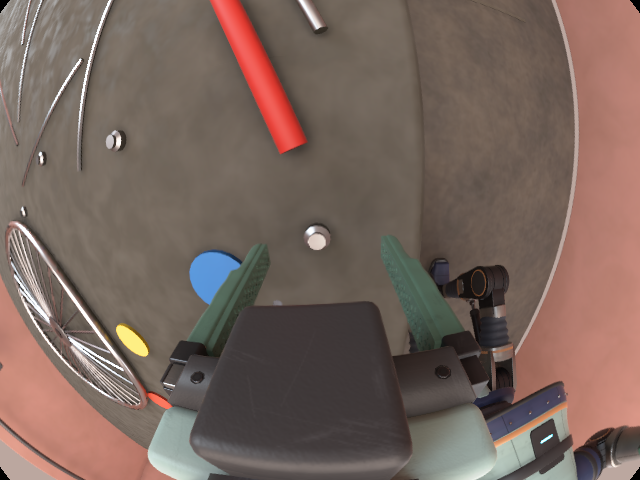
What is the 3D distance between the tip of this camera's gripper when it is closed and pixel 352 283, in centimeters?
6.6

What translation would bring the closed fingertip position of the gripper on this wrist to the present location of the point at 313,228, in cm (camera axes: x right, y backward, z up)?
(-0.8, -2.0, 1.6)

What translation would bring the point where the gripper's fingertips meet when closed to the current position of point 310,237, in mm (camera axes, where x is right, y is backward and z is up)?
(-11, -17, 9)

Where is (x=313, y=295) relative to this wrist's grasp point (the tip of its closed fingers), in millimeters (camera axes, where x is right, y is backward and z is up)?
(-9, -57, -47)

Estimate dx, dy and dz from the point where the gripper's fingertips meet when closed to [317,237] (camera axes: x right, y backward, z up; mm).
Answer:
(-5, -16, 9)

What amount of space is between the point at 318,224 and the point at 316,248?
0.020 metres

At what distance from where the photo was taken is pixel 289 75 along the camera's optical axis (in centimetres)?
14.9

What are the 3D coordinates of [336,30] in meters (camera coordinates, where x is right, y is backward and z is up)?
(0.013, -0.132, 0.162)

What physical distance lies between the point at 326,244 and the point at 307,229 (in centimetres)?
2.0

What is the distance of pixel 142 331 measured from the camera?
0.269m

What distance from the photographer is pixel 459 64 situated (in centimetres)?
68.9

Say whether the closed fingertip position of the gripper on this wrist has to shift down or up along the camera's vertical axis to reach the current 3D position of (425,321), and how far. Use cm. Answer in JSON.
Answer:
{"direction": "down", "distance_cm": 2.4}

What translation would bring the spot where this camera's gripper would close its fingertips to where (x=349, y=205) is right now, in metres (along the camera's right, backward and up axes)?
(0.021, -0.021, 0.035)

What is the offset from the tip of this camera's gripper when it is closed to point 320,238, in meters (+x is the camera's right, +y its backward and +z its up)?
(-0.003, -0.017, 0.008)

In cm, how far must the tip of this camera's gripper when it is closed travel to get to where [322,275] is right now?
5.4

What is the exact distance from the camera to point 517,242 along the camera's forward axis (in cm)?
100.4

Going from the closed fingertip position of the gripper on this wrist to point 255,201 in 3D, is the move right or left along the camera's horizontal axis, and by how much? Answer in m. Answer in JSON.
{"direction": "left", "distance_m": 0.057}

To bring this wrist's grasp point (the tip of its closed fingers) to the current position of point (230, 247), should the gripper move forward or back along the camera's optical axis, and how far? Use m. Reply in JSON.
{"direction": "forward", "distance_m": 0.039}

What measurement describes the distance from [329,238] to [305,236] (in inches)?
0.77

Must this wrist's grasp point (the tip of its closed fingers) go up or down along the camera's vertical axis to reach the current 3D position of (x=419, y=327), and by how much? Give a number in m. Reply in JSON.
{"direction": "down", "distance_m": 0.029}
